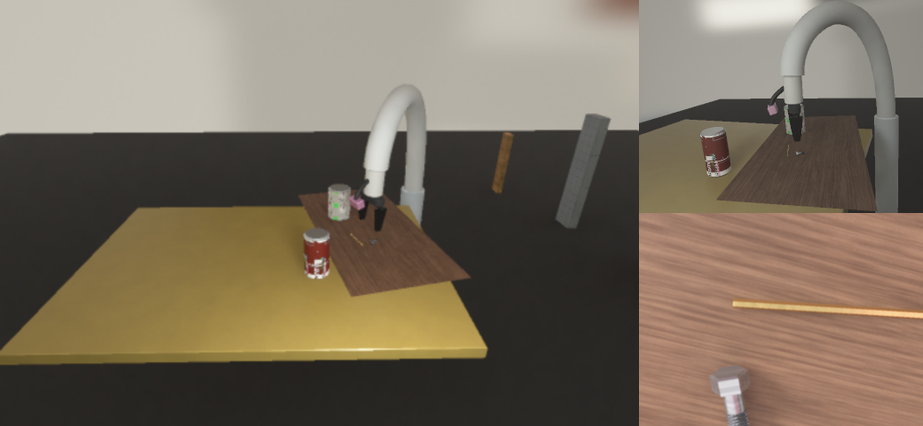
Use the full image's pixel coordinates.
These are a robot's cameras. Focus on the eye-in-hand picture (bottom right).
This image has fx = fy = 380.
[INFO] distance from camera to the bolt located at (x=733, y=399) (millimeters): 135
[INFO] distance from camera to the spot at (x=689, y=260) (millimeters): 132
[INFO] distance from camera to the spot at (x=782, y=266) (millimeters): 136
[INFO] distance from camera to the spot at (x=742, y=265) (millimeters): 134
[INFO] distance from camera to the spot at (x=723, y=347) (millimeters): 140
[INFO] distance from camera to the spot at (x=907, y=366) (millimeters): 150
